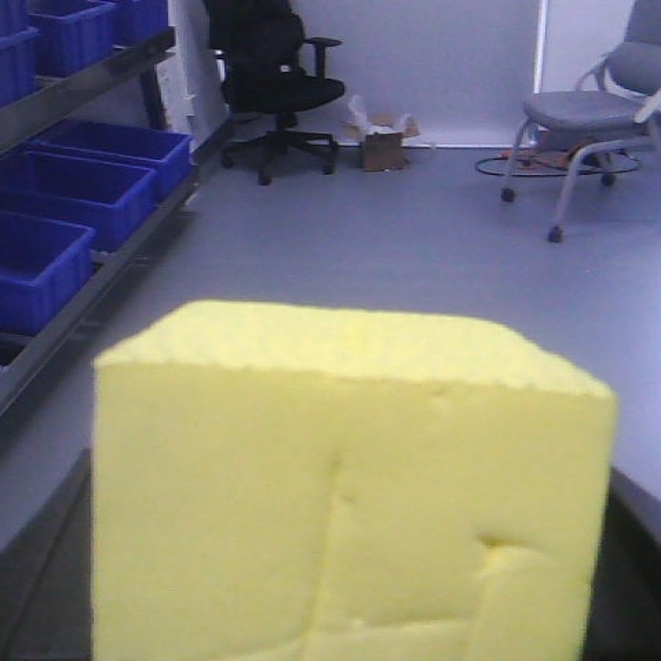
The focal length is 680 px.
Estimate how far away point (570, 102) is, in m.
2.748
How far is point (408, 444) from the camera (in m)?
0.076
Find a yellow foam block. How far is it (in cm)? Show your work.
Position in the image: (347, 482)
Edges: (92, 479), (607, 479)
Apparent size = 607 − 92 = 515 px
True size ≈ 5.9 cm
Depth = focal length × true size ÷ apparent size = 680 × 5.9 ÷ 515 = 7.8 cm
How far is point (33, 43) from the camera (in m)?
1.798
